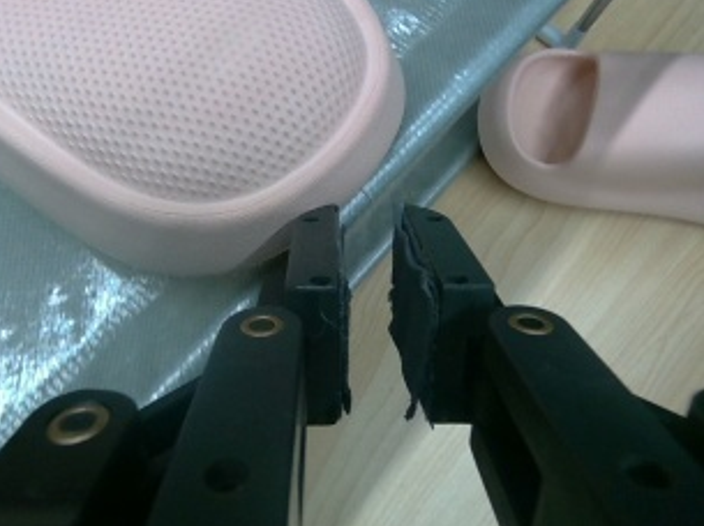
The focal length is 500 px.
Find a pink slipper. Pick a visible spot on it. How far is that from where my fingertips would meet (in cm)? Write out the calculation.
Where the fingertips would meet: at (357, 239), depth: about 10.8 cm
Pink slipper: at (631, 132), depth: about 28.1 cm
Ahead = object depth - fingertip depth = 28.1 - 10.8 = 17.3 cm
Right of the fingertips: about 16.2 cm
Down from the fingertips: about -6.8 cm
Distance = sqrt(ahead^2 + right^2 + down^2) = sqrt(17.3^2 + 16.2^2 + (-6.8)^2) = 24.7 cm
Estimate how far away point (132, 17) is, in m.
0.135
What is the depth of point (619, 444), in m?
0.054
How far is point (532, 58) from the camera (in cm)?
32.7
